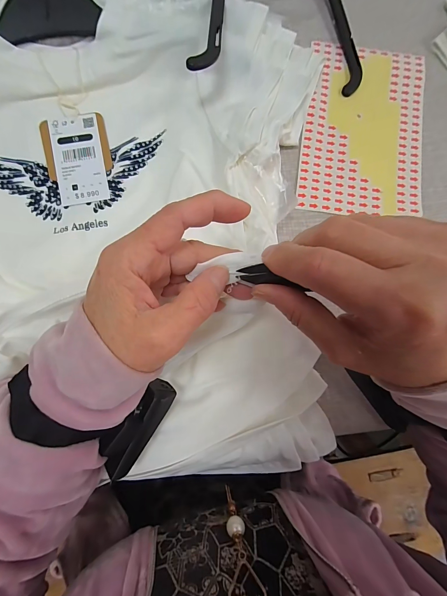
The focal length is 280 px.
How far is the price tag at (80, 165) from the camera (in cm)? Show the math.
Opposite edges: (71, 117), (88, 203)
Real size ≈ 8.1 cm
Apparent size = √((88 - 71)² + (203 - 117)²) = 88 px
Depth = focal length · real size / apparent size = 280 · 8.1 / 88 = 25.8 cm
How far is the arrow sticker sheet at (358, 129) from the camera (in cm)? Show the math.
Opposite edges: (363, 47), (362, 212)
Real size ≈ 17.3 cm
Apparent size = √((363 - 362)² + (212 - 47)²) = 165 px
Depth = focal length · real size / apparent size = 280 · 17.3 / 165 = 29.4 cm
